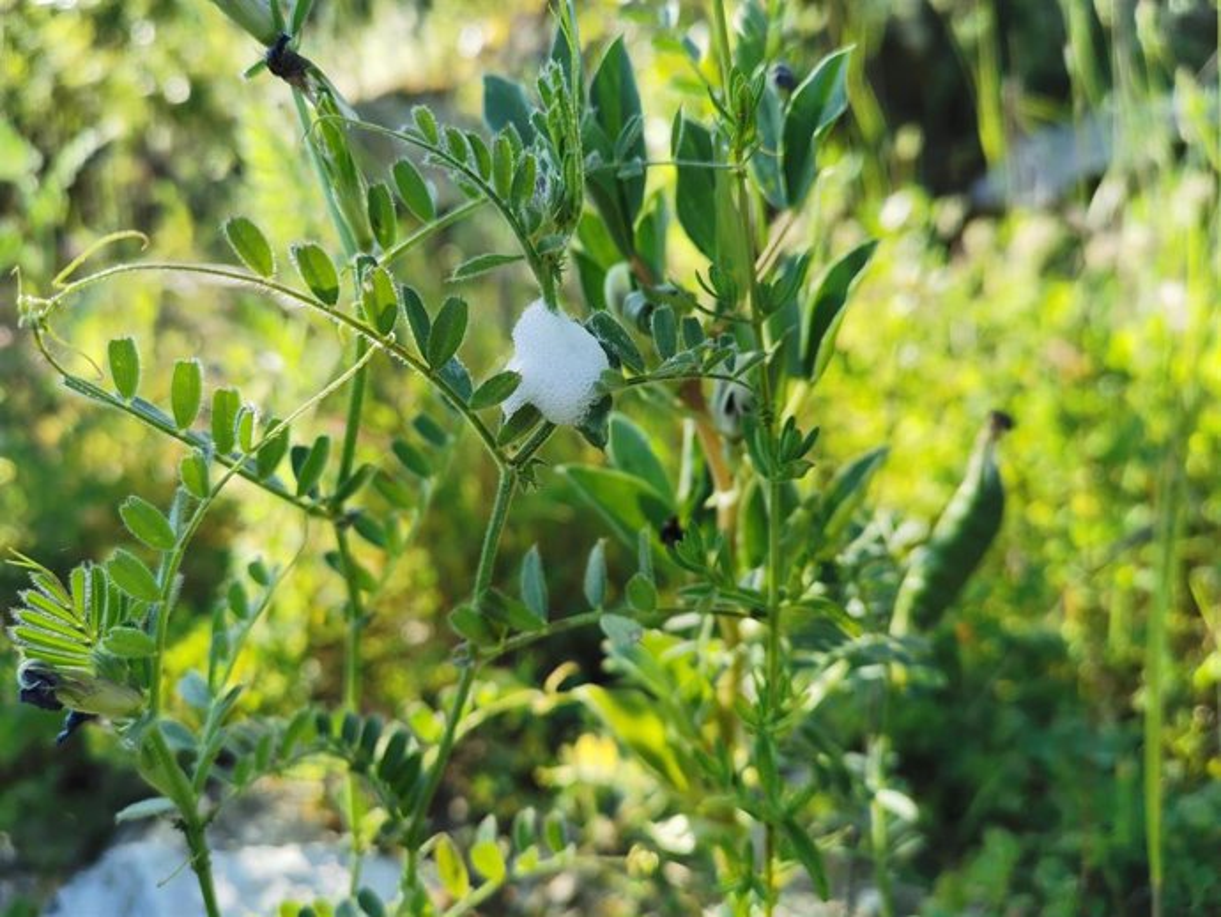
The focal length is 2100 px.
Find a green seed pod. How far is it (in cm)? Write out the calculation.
Location: (956, 537)
Edge pixels: (903, 634), (1011, 418)
Apparent span = √((1011 - 903)² + (634 - 418)²) = 241 px
Physical span ≈ 3.2 cm
Depth = focal length × physical span / apparent span = 2100 × 3.2 / 241 = 27.9 cm
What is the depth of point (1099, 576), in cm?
37.2
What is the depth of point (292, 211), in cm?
34.2
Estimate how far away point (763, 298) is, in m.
0.23
